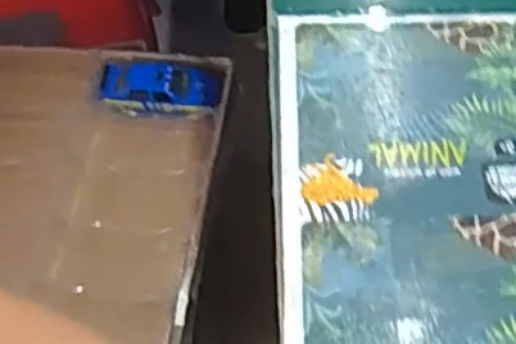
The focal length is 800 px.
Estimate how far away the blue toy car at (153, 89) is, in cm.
87.8
